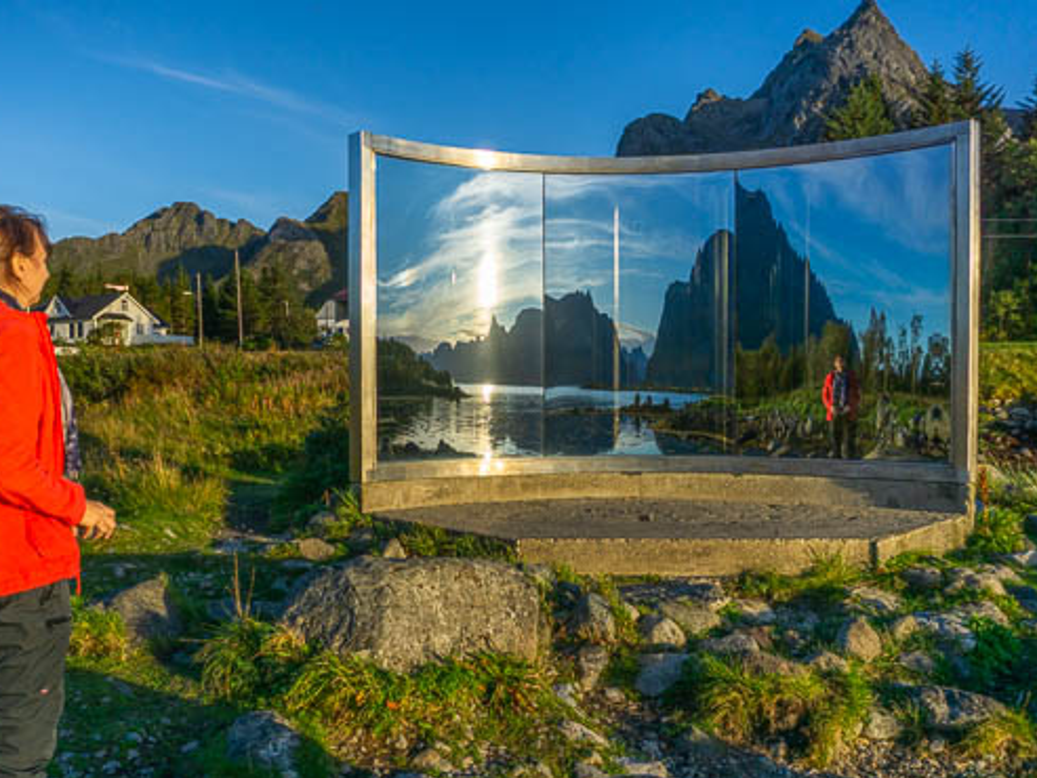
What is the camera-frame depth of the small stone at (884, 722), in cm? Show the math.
Edge pixels: (862, 728), (902, 728)
True span across the view ≈ 18.7 cm
Span in pixels = 902 - 862 = 40 px
Focal length ≈ 820 px
Distance from the camera = focal length * true span / span in pixels = 820 * 18.7 / 40 = 383.4 cm
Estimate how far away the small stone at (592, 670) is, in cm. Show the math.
Edge pixels: (592, 644), (592, 689)
True span across the view ≈ 24.2 cm
Span in pixels = 689 - 644 = 45 px
Distance from the camera = focal length * true span / span in pixels = 820 * 24.2 / 45 = 441.0 cm
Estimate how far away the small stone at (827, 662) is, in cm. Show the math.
Edge pixels: (810, 658), (850, 669)
True span across the view ≈ 21.7 cm
Span in pixels = sqrt((850 - 810)^2 + (669 - 658)^2) = 41 px
Distance from the camera = focal length * true span / span in pixels = 820 * 21.7 / 41 = 434.0 cm
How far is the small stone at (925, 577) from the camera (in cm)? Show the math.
Edge pixels: (902, 577), (944, 578)
True span across the view ≈ 28.7 cm
Span in pixels = sqrt((944 - 902)^2 + (578 - 577)^2) = 42 px
Distance from the camera = focal length * true span / span in pixels = 820 * 28.7 / 42 = 560.3 cm
